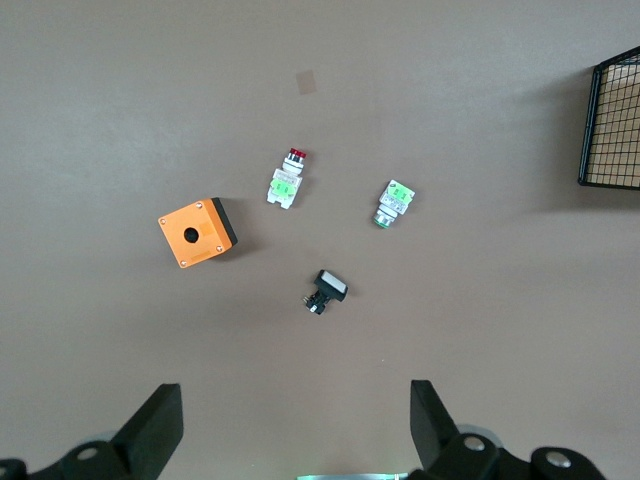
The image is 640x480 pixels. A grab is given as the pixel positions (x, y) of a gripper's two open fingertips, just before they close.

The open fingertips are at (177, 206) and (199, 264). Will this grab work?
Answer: Yes

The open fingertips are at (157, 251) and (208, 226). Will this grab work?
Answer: No

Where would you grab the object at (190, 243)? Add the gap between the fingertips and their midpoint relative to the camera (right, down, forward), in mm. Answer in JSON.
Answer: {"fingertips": [[191, 200], [213, 259]], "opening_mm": 90, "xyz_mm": [-173, -20, 556]}

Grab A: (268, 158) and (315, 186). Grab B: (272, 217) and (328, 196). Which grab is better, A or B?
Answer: A

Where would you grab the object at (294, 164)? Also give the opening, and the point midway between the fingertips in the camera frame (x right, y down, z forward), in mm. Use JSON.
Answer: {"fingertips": [[270, 169], [307, 185]], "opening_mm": 58, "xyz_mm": [-49, -96, 558]}

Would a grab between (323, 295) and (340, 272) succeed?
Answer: Yes

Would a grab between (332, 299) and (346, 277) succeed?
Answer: Yes

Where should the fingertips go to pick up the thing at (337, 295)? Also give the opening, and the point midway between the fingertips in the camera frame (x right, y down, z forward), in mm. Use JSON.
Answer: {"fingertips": [[319, 301], [344, 265]], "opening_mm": 68, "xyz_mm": [13, 60, 586]}

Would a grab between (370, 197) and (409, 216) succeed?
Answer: Yes

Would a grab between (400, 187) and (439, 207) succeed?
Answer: No

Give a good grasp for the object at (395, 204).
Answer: [[373, 195], [408, 214]]

